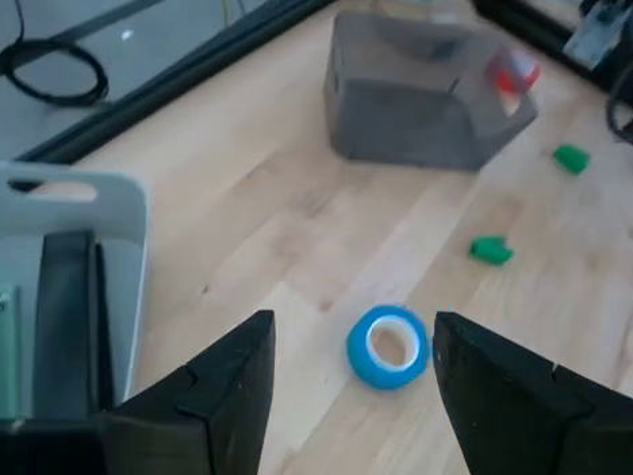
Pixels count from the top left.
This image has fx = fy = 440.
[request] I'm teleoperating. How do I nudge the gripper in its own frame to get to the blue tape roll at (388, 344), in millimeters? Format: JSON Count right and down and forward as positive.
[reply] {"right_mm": 53, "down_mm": 141, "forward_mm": 215}
